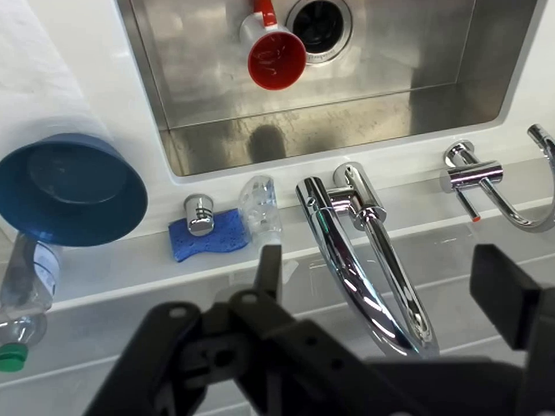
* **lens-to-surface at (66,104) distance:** 53.6 cm
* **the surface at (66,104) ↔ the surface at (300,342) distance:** 53.8 cm
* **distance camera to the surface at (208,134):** 74.4 cm
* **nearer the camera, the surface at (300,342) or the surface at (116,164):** the surface at (300,342)
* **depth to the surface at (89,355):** 59.8 cm
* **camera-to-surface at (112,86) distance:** 53.3 cm
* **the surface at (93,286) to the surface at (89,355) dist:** 10.7 cm
